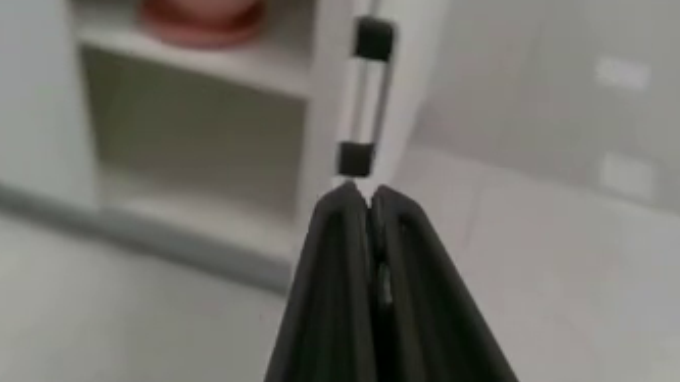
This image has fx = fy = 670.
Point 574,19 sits 120.4 cm from the camera.
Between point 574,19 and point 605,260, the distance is 43.6 cm.
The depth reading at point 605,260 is 119.4 cm.
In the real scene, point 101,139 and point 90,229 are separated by 15.7 cm, point to point.
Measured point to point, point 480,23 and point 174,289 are 73.3 cm apart.
